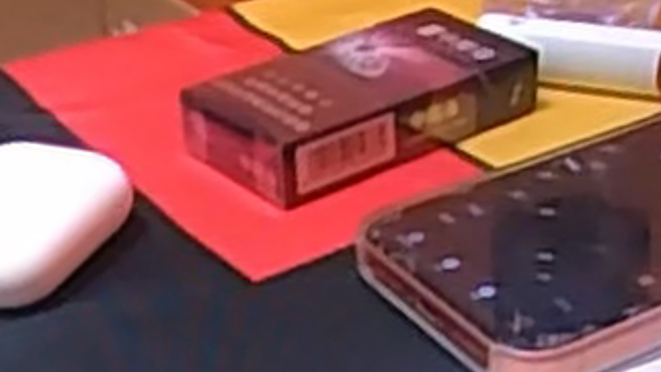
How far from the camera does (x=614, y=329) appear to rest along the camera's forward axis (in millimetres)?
348

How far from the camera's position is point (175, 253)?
1.343ft

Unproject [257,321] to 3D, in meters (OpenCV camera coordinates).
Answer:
(-0.018, 0.033, 0.378)

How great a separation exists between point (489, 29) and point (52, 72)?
0.476 ft

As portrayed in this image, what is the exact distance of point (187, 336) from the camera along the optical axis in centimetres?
37.3

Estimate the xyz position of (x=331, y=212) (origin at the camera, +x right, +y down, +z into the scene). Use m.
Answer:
(0.000, 0.007, 0.426)

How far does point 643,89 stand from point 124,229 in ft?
0.557

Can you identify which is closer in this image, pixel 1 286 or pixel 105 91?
pixel 1 286

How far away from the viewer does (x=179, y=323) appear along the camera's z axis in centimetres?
37.9

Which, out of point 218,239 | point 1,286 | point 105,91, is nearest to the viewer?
point 1,286

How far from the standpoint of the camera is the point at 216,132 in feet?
1.482

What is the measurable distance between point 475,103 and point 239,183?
7.7 centimetres

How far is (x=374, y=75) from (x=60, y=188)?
103 millimetres

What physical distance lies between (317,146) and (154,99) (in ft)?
0.298

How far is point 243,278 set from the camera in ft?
1.302

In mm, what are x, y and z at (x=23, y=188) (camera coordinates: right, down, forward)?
(-79, 1, 402)

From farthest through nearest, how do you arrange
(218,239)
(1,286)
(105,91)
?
(105,91), (218,239), (1,286)

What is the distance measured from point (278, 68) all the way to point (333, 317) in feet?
0.375

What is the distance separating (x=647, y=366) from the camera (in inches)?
13.82

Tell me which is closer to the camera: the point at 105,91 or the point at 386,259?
the point at 386,259

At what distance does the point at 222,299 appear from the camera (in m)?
0.388

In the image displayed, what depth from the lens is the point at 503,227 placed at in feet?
1.289

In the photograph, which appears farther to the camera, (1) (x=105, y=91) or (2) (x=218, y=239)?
(1) (x=105, y=91)
